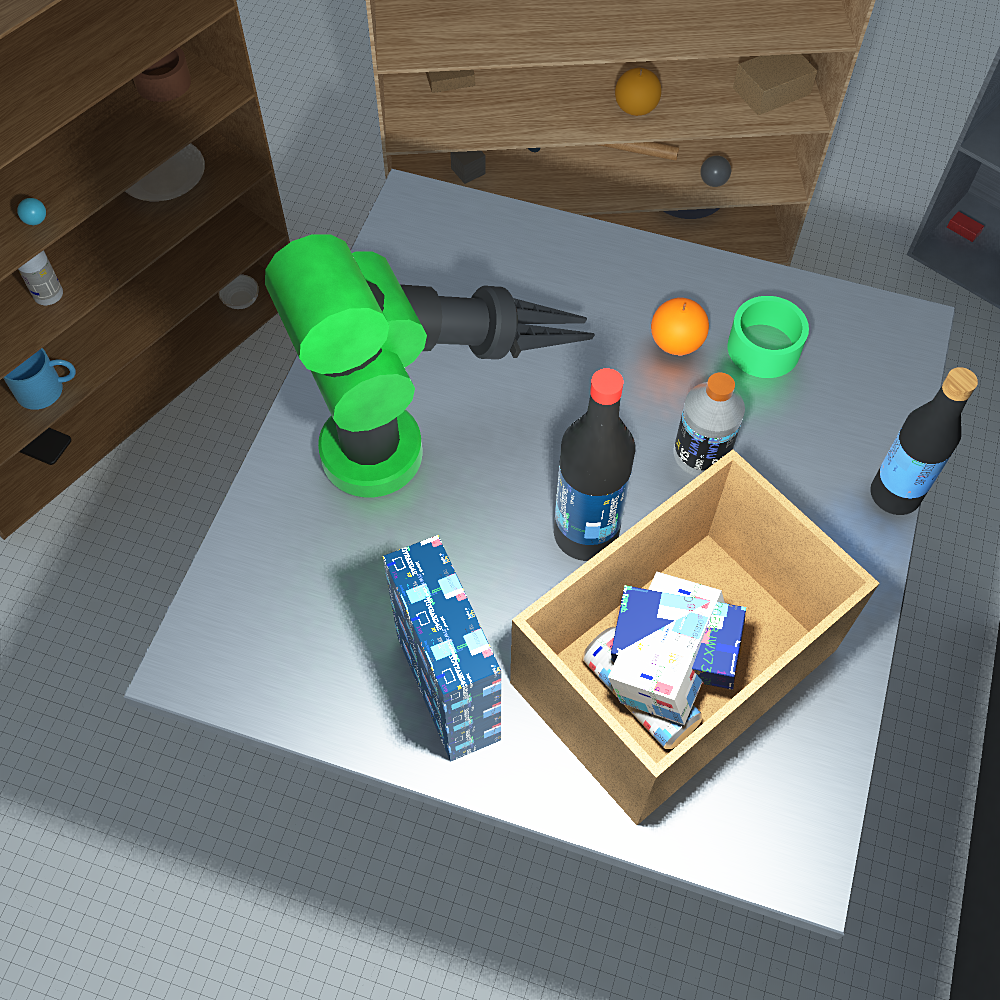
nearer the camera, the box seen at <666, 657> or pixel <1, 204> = box seen at <666, 657>
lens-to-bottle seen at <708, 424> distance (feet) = 4.4
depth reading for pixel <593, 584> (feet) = 4.0
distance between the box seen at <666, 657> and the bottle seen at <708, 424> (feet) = 1.0
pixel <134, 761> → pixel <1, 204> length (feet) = 3.1
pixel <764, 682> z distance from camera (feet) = 3.7
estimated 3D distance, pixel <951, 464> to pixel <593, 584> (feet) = 4.6
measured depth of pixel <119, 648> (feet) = 7.1
